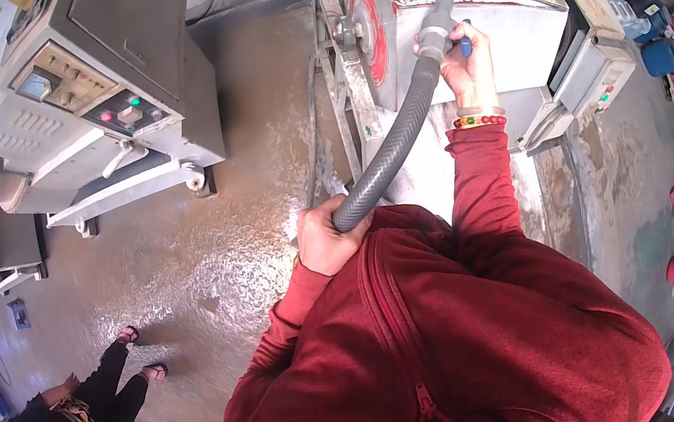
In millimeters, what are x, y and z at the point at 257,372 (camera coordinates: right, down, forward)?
(-108, 209, 327)

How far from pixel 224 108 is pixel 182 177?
43.5cm

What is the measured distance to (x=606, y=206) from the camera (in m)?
1.245

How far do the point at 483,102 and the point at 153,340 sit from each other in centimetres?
191.3

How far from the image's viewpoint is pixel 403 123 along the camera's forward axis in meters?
0.270

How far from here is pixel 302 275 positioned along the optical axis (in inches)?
12.91

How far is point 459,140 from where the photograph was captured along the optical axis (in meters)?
0.330

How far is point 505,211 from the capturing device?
0.989ft

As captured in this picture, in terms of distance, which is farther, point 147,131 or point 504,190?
point 147,131

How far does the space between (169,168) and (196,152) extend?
6.53 inches

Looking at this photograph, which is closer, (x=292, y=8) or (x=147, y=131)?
(x=147, y=131)

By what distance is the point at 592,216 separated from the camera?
1337 millimetres

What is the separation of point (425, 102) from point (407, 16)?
290 mm

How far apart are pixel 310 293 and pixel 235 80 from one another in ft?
4.709

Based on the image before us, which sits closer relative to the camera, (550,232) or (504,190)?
(504,190)

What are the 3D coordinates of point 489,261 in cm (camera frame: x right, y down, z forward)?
(16.5, 5.8, 28.3)

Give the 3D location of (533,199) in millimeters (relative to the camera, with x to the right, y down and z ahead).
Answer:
(1098, -51, 1359)

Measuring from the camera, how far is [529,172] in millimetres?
1343

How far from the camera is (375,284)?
23.8cm

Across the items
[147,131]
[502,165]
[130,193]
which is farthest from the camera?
[130,193]

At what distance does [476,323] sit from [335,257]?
6.79 inches

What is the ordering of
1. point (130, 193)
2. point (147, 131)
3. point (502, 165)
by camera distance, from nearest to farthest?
point (502, 165) → point (147, 131) → point (130, 193)

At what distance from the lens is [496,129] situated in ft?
0.979
